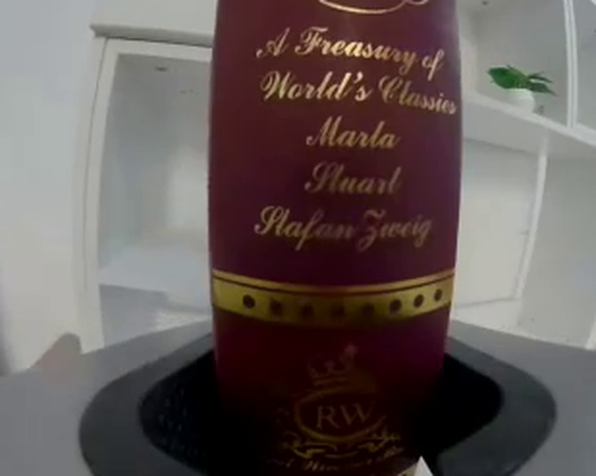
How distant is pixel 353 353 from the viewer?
60 millimetres

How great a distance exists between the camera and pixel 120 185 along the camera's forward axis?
328mm

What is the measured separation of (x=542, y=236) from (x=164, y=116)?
38.06 inches

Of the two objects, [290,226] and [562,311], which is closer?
[290,226]

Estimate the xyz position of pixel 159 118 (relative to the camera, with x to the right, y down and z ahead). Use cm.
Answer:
(-23.0, -18.5, 42.4)

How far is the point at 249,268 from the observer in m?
0.059

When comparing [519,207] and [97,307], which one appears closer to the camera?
[97,307]

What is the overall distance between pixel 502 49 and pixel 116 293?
2.731 feet

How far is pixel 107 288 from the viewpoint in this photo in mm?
318

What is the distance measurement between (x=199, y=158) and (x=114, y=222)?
0.191m

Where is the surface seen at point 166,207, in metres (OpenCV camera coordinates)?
(-0.221, -0.046, 0.472)

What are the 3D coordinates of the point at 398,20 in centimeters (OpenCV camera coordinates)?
(1.8, -4.0, 4.2)

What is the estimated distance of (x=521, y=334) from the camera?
72.7 centimetres

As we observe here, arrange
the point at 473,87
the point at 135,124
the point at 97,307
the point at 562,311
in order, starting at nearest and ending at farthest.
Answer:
the point at 97,307 < the point at 135,124 < the point at 473,87 < the point at 562,311

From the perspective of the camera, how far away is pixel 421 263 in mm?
55

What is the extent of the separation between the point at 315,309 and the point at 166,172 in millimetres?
472

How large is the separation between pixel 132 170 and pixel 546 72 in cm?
71.8

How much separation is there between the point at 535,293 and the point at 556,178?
0.337m

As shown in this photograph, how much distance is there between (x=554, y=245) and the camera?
641 millimetres

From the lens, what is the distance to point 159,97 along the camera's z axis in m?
0.402

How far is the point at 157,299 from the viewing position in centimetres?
55.4

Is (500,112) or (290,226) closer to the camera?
(290,226)

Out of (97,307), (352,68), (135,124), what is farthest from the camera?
(135,124)
